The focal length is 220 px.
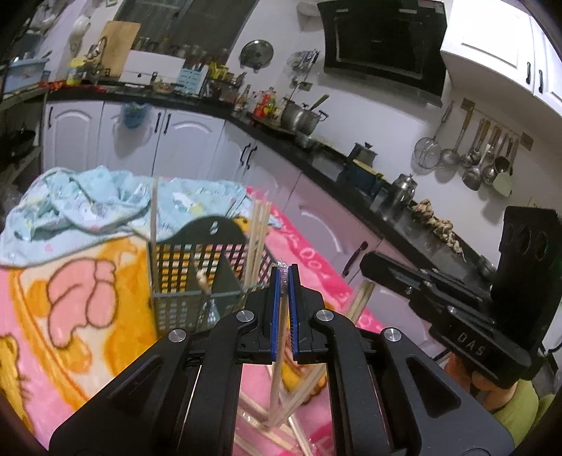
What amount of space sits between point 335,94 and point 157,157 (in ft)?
4.18

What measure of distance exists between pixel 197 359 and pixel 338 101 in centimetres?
156.1

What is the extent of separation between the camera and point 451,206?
2.599ft

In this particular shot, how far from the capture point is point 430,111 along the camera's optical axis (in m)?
0.82

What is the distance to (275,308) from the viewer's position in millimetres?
83

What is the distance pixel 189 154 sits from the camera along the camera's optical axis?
1286 mm

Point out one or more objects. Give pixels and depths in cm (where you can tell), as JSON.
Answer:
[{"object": "basket", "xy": [197, 274], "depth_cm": 24.5}, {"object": "pink blanket", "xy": [88, 298]}]

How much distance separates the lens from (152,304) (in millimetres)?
195

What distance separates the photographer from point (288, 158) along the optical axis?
824 millimetres

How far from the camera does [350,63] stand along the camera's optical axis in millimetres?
1051

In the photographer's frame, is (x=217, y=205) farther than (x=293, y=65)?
No

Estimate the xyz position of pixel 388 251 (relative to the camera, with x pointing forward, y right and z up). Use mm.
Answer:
(530, 290, -77)

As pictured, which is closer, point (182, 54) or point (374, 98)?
point (374, 98)

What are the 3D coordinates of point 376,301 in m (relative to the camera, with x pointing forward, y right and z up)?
(0.551, 0.273, -0.224)

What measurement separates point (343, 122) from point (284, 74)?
2.963 ft

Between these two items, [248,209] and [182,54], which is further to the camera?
[182,54]

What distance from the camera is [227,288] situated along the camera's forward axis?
0.936ft

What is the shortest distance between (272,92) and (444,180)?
1.37 meters
